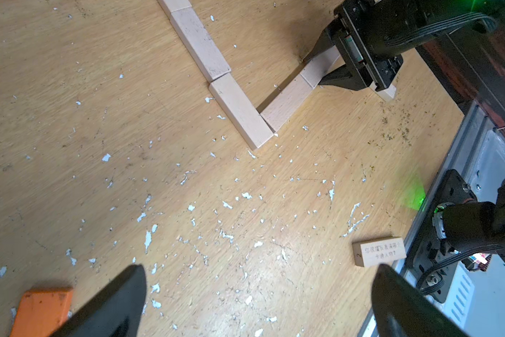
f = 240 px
Q1. gripper pushed 30cm where it points... still short of the plain plank near <249, 122>?
A1. no

Q2. Where do I need to move, side to side and up and down, to be pointing at the orange block near <44, 306>?
A2. left by 15.2cm / down by 9.2cm

Q3. How far past the fingertips, in the pointing direction, is the orange block near <44, 306>?
A3. 4.3cm

Q4. Sideways move to line up with the plain plank near <249, 122>, please.
A4. left by 0.5cm

